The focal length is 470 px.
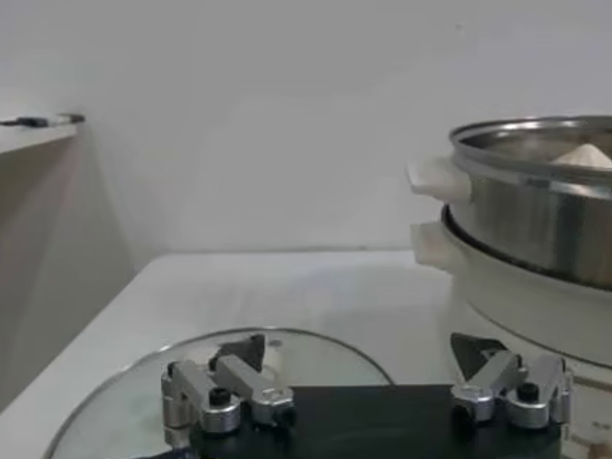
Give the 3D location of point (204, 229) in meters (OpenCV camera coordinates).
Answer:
(-0.157, 0.000, 0.737)

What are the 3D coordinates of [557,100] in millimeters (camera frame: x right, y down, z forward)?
(348, -178, 619)

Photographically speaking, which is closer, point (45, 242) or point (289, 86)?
point (289, 86)

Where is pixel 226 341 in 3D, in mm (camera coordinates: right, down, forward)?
(-84, 120, 504)

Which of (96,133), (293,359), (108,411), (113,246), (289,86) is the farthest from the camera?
(113,246)

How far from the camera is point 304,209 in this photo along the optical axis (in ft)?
2.334

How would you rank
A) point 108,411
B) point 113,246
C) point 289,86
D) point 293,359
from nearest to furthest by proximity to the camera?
point 108,411 → point 293,359 → point 289,86 → point 113,246

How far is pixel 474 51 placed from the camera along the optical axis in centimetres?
60.8

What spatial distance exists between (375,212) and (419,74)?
8.16 inches

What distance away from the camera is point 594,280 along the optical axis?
0.883ft

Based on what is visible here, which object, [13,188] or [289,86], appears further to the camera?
[13,188]

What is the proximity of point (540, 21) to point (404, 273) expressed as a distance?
0.376 meters

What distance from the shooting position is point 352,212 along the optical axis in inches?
27.80

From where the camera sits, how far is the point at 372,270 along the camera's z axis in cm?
65.4

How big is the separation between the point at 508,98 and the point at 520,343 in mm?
417

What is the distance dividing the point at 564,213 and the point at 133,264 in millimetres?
663

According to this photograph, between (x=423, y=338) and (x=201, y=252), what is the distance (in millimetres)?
397

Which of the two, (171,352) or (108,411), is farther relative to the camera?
(171,352)

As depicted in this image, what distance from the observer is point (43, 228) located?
2.478 ft

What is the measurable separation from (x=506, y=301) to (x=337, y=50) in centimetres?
43.3

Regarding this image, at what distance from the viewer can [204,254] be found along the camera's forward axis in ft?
2.418

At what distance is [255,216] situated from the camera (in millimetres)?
722

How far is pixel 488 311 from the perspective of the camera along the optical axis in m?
0.347
